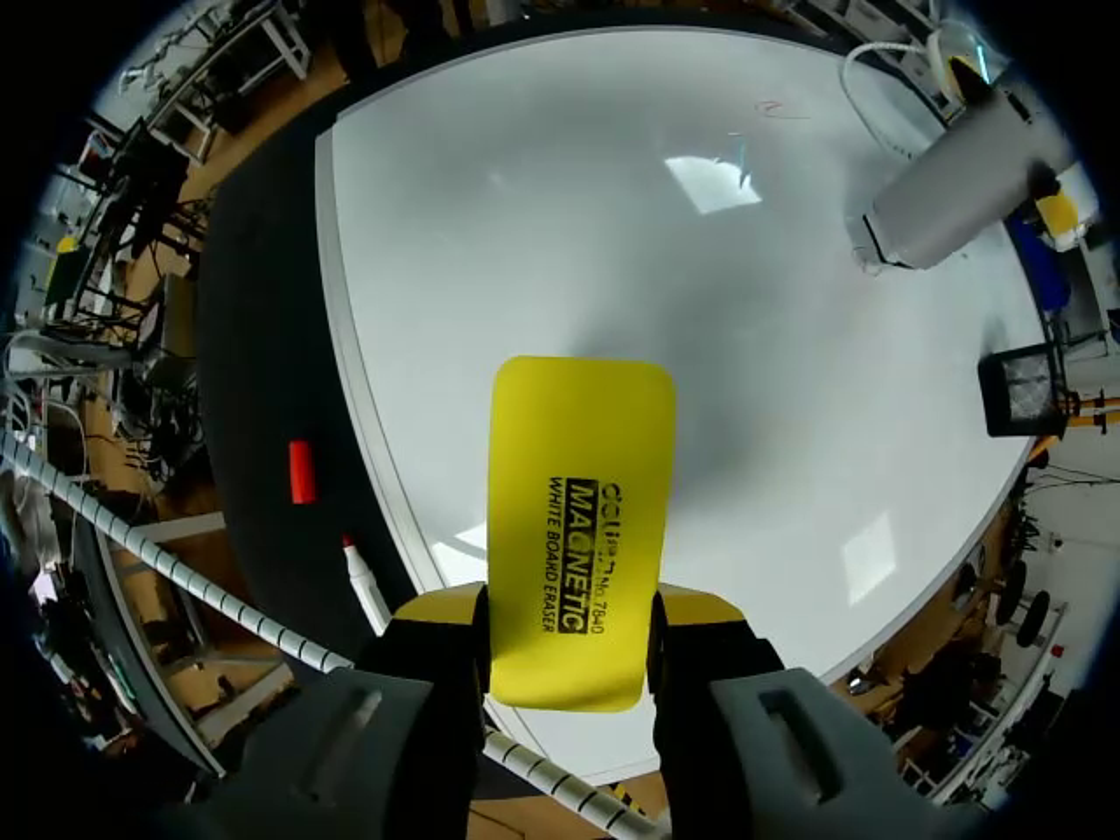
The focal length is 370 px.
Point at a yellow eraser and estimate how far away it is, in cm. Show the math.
Position in the image: (581, 427)
Opposite edges: (489, 530), (662, 538)
Span in pixels = √((662 - 489)² + (538 - 530)²) = 173 px
Real span ≈ 4.3 cm
Distance from the camera = focal length · real span / span in pixels = 370 · 4.3 / 173 = 9.2 cm
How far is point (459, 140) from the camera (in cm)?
18.8
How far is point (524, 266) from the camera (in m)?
0.182
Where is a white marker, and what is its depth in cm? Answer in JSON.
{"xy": [375, 608], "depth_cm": 17.3}
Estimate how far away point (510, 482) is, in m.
0.088
